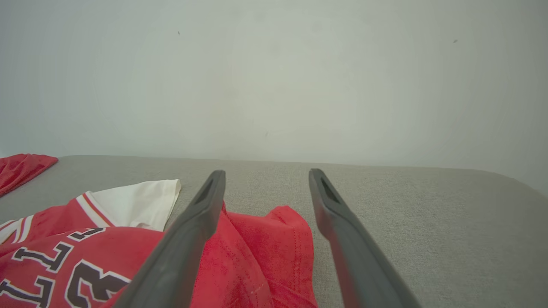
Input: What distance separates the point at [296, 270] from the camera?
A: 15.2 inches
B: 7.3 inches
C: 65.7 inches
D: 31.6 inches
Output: B
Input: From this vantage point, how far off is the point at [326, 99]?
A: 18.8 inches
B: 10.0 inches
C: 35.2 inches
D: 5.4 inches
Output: A
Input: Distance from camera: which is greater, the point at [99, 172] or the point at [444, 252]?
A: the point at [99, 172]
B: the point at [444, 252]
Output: A
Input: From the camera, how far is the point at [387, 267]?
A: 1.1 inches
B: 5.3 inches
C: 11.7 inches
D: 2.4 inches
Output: D
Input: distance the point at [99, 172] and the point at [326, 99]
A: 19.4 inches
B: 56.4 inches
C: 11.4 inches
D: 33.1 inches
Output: A
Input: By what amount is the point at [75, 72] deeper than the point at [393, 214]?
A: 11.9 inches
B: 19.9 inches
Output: A
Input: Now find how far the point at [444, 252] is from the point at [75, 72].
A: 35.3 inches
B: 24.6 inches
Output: A
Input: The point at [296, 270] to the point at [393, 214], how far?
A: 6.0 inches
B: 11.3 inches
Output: A
